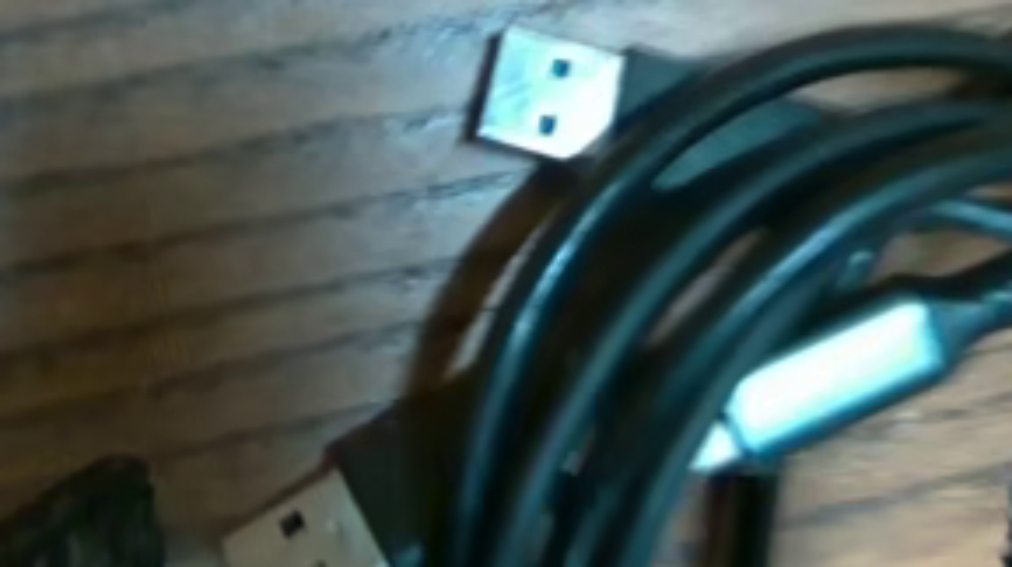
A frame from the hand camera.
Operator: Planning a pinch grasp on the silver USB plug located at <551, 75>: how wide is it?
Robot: about 0.5 inches
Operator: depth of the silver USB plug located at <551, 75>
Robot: about 4.6 inches
